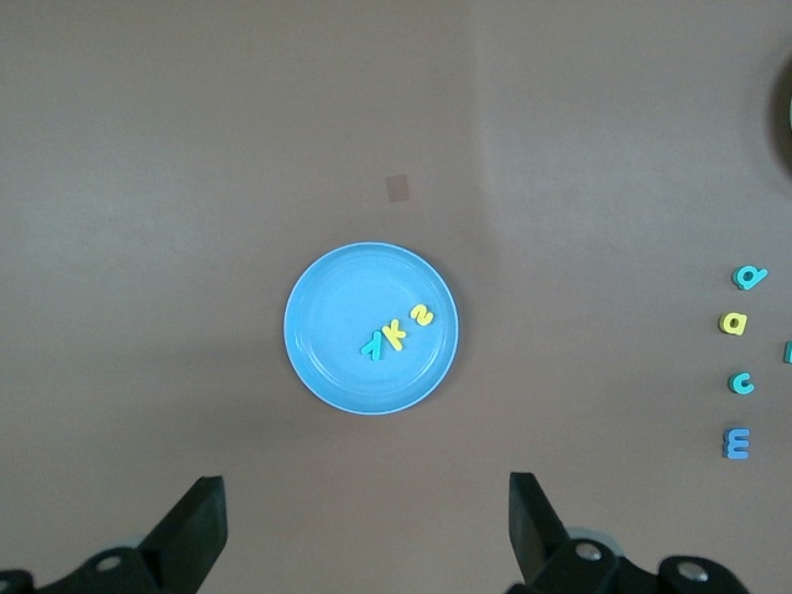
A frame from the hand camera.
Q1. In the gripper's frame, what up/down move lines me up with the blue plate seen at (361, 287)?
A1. 4 centimeters up

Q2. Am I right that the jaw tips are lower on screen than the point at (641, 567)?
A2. no

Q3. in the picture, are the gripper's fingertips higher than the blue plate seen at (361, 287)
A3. no

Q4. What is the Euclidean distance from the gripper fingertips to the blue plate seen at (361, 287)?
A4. 40 centimeters

